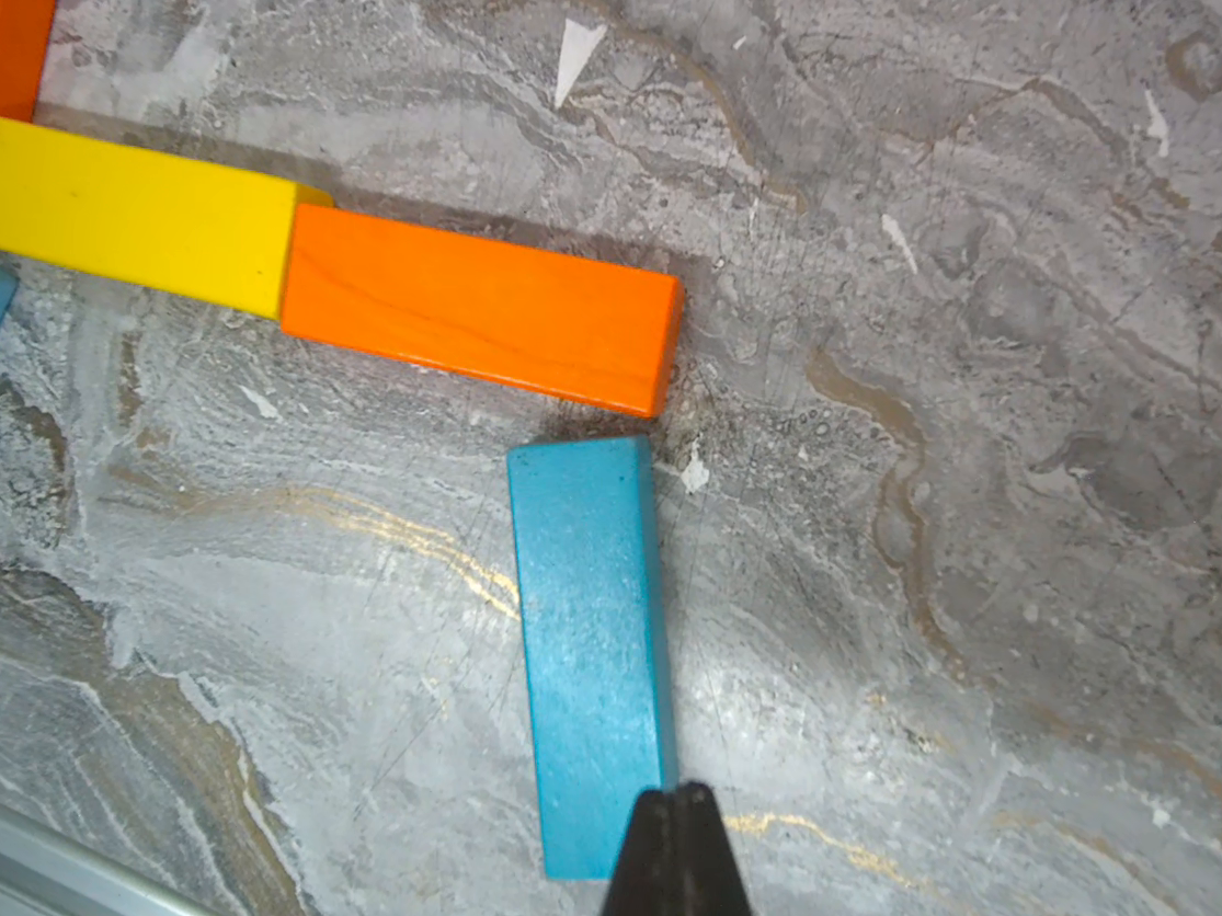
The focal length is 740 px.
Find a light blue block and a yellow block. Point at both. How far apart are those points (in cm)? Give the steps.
Light blue block: pixel (579, 487), depth: about 15.9 cm
Yellow block: pixel (125, 213), depth: about 17.4 cm
Gap in the image plane: about 12.4 cm
Depth gap = 17.4 - 15.9 = 1.5 cm
Total distance = sqrt(gap in the image plane^2 + depth gap^2) = sqrt(12.4^2 + 1.5^2) = 12.5 cm
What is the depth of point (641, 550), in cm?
15.7
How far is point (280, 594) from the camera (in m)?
0.188
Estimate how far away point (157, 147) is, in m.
0.189
